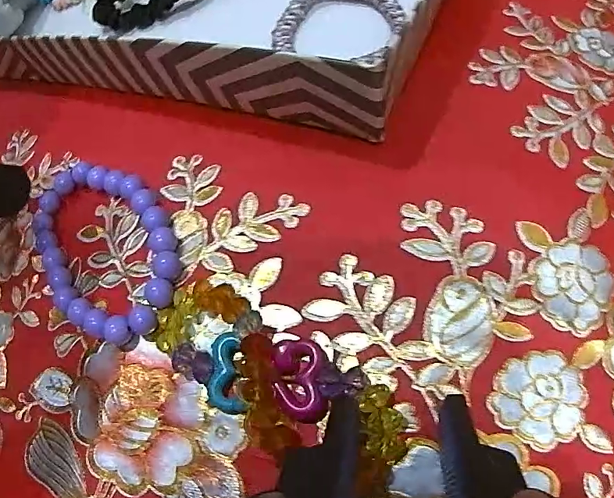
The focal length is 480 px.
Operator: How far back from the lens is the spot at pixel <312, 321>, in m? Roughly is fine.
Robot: 0.14 m
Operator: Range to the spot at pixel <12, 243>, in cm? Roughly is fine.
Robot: 18 cm
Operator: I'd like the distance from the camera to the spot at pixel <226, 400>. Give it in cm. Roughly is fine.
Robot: 13 cm
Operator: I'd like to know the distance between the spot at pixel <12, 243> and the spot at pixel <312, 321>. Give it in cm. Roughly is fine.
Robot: 13 cm
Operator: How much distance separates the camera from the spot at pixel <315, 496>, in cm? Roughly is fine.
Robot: 8 cm
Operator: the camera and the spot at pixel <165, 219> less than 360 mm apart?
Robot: Yep
